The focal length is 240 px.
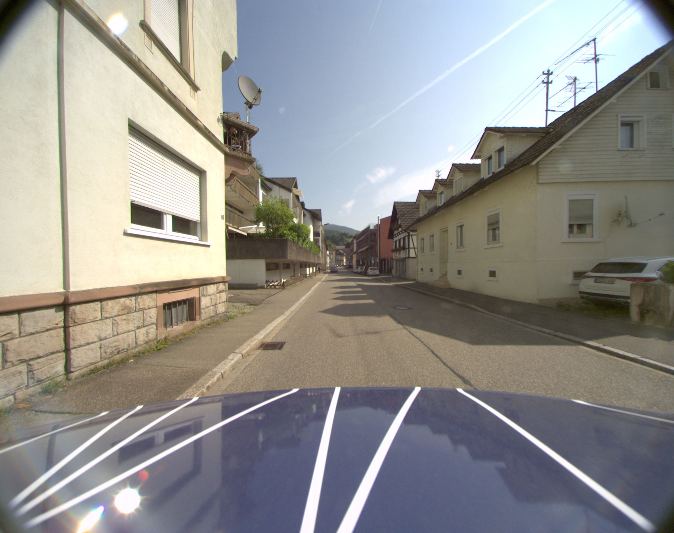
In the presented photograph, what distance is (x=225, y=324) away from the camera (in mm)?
6541

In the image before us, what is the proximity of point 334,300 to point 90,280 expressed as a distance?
30.2 feet

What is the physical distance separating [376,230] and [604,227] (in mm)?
43720

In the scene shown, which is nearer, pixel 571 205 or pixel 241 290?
pixel 571 205

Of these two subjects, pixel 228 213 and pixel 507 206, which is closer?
pixel 507 206

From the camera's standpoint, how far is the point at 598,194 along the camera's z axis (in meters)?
8.38

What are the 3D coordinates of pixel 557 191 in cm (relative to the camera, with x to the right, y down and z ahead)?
(779, -275, 840)

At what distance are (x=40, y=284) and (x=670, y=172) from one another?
16.3m

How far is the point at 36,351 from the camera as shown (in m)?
2.57

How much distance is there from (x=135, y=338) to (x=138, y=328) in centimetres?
16

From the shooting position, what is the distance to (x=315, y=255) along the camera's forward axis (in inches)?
1336

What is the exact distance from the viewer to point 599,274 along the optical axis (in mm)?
7114

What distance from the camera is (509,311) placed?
857cm

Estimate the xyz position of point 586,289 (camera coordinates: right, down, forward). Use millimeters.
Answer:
(7746, 614, 7385)

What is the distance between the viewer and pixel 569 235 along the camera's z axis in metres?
8.44

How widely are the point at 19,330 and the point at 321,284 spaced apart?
63.1 ft

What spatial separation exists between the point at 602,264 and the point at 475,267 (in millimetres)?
4522

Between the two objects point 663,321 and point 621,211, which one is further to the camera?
point 621,211

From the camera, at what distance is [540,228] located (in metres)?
8.43

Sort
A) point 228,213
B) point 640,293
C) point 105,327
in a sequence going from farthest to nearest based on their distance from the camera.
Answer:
point 228,213 > point 640,293 > point 105,327

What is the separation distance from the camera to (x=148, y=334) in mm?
3960

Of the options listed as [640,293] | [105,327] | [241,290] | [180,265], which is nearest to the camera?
[105,327]

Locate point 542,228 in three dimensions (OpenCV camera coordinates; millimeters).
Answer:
(7276, -1436, 8422)
